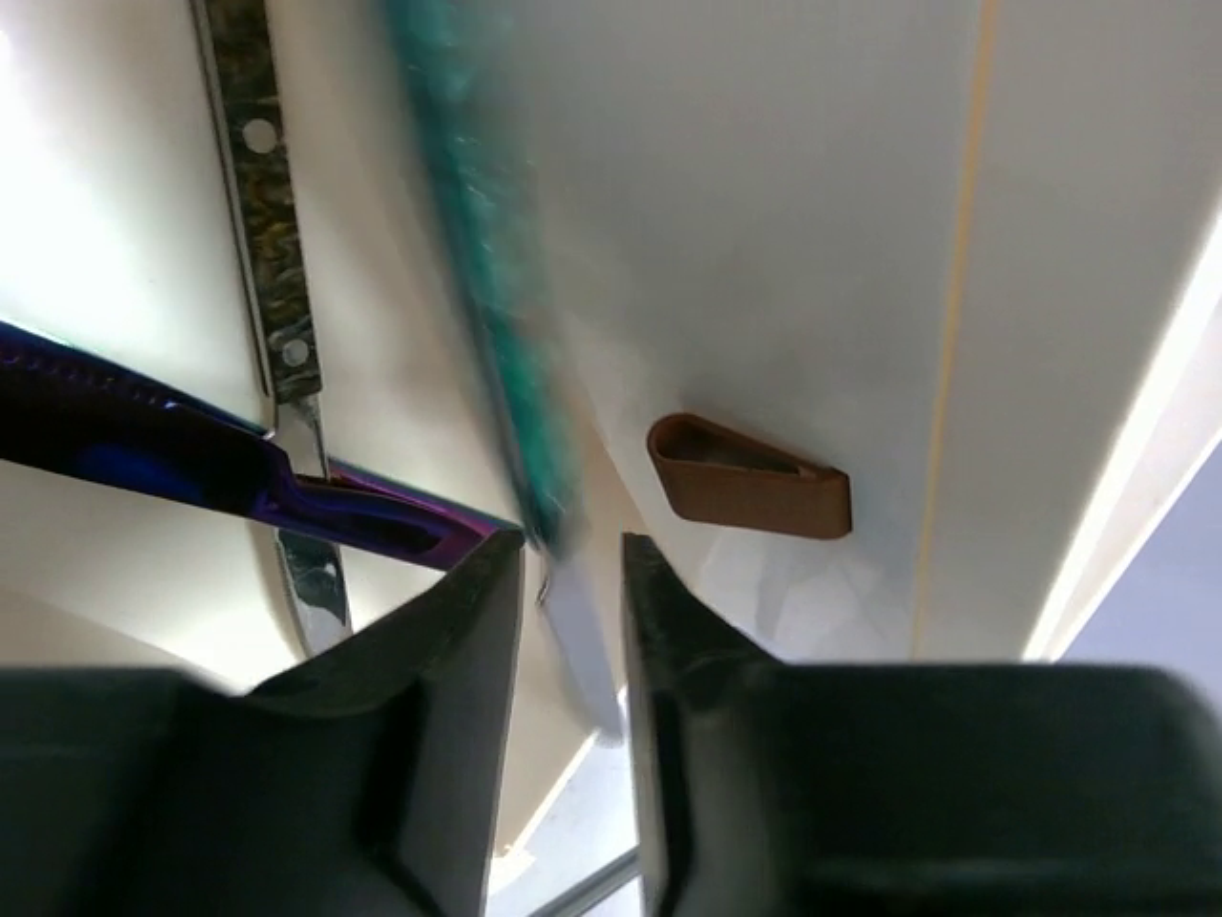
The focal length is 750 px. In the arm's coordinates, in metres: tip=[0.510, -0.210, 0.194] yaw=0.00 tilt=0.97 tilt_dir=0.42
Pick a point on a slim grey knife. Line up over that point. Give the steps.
Slim grey knife: pixel (235, 42)
Spot straight below the gripper: (329, 434)
Offset right in the image ≈ -0.004 m
Offset up in the image ≈ 0.088 m
Image right, in the arm's axes = (cos(yaw), sin(yaw)) = (cos(0.00), sin(0.00)) = (1.000, 0.000)
Image up, in the arm's axes = (-sin(yaw), cos(yaw)) = (0.000, 1.000)
Move = offset right * image right + offset up * image up = -0.004 * (1.000, 0.000) + 0.088 * (0.000, 1.000) = (-0.004, 0.088) m
Goal = tip + move = (0.510, -0.210) + (-0.004, 0.088) = (0.506, -0.122) m
Distance to move = sqrt((-0.004)^2 + 0.088^2) = 0.088 m
Lined up already (within 0.02 m)? 0.088 >= 0.02, so no
